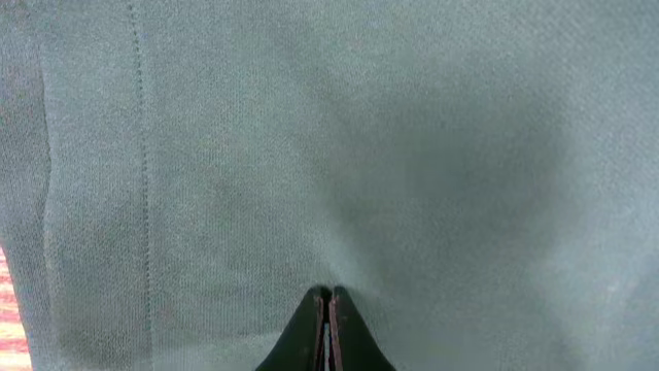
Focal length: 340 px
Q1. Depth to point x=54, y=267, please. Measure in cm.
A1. 8.7 cm

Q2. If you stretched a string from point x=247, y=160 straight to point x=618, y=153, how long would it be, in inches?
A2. 4.1 in

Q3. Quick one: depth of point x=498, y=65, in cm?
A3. 8.8 cm

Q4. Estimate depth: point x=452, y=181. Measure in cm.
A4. 9.6 cm

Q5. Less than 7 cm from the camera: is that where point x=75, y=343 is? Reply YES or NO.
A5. NO

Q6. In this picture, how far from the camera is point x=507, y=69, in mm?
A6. 88 mm

